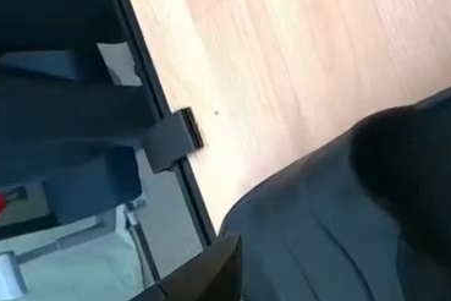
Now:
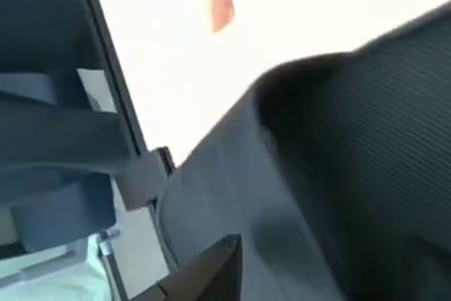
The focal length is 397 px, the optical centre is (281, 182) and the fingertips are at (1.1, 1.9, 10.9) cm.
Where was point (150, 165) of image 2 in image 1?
[173, 126]
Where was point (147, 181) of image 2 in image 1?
[171, 143]
